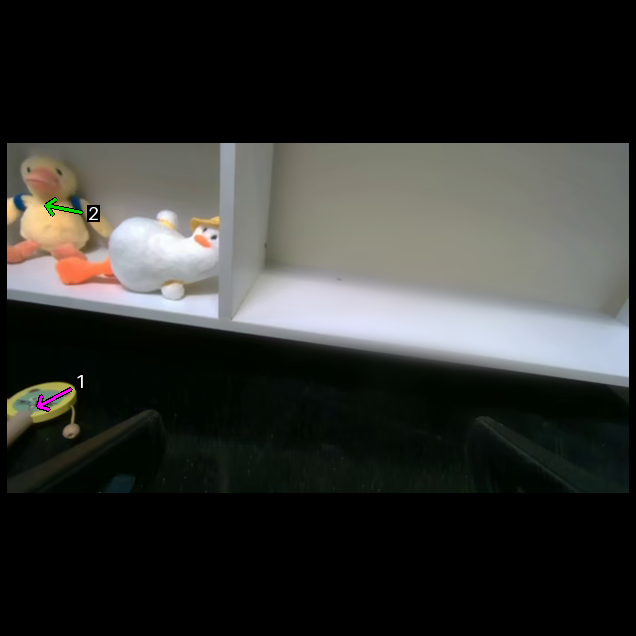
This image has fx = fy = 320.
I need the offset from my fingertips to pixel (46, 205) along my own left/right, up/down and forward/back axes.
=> left 31.8 cm, then up 1.8 cm, then forward 30.6 cm
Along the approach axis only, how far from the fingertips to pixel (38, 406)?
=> 13.6 cm
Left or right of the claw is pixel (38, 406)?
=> left
